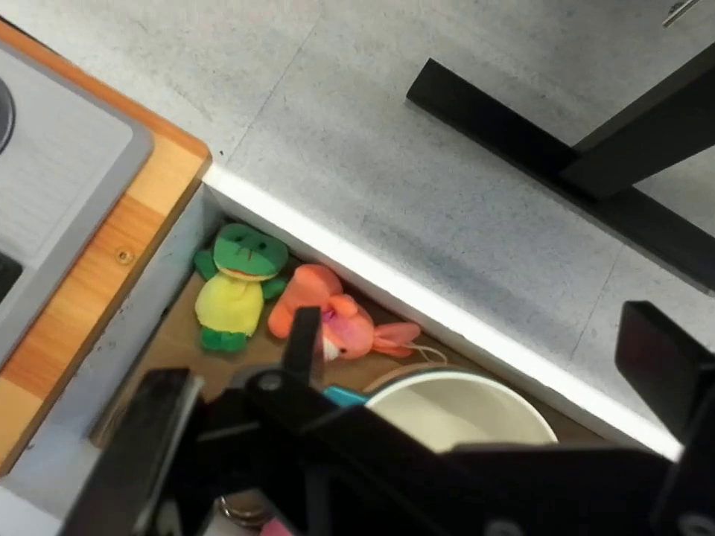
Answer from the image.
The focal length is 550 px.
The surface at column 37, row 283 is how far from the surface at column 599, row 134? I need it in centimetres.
Close to 73 centimetres.

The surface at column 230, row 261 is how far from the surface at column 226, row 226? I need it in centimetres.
Close to 2 centimetres.

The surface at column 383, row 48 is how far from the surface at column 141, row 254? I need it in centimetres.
Close to 77 centimetres.

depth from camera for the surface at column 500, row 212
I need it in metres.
The surface at column 500, row 212 sits about 0.89 metres away.

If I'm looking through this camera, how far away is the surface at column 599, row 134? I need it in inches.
I'd say 30 inches.

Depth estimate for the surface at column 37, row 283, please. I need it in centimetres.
Roughly 23 centimetres from the viewpoint.

